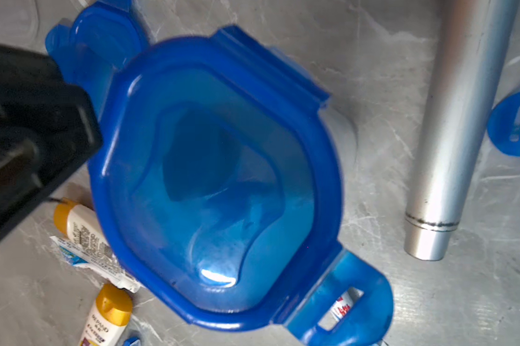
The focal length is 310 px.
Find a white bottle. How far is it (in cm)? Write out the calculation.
Location: (112, 309)
Endpoints: (85, 326), (116, 342)
Apparent span = sqrt((116 - 85)^2 + (342 - 326)^2) = 35 px
Real span: about 3.6 cm
Depth = focal length * real span / apparent span = 310 * 3.6 / 35 = 31.9 cm
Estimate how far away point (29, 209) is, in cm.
7.1
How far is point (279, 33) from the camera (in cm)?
21.3
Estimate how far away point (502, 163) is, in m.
0.192
